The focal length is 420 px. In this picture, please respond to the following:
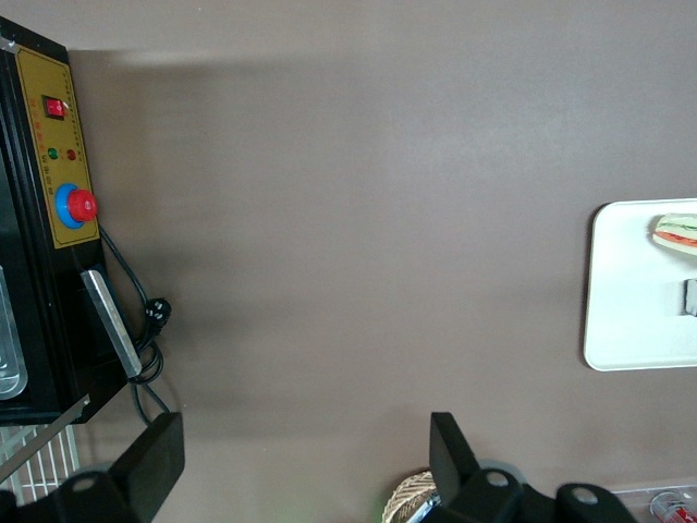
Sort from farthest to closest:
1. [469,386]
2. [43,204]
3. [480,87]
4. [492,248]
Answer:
[469,386], [492,248], [480,87], [43,204]

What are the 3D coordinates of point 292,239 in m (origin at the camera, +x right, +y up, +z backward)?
(-0.083, 0.039, -0.591)

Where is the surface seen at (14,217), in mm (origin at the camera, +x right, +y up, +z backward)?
(-347, 51, -433)

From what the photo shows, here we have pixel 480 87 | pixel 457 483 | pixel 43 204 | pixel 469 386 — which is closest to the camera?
pixel 457 483

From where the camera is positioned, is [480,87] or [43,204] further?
[480,87]

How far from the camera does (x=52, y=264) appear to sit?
0.469 m

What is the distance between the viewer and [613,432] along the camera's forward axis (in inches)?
26.24

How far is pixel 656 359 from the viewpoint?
63.9cm

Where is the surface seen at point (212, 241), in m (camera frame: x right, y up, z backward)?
(-0.194, 0.036, -0.589)

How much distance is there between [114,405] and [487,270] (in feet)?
1.952

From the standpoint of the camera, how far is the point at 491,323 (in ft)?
2.046

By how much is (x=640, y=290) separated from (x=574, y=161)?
21.8cm

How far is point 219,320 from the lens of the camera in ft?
2.017

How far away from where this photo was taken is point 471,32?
0.540 m

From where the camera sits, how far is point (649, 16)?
54.1 centimetres

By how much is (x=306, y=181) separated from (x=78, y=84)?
31.6 cm

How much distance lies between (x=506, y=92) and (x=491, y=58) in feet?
0.155

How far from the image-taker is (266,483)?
0.672 metres

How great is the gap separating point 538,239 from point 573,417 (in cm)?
29.6

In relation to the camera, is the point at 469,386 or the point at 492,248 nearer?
the point at 492,248

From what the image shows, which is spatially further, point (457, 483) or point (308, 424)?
point (308, 424)

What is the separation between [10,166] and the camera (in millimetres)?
427

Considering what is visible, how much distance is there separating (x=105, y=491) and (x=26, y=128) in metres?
0.489
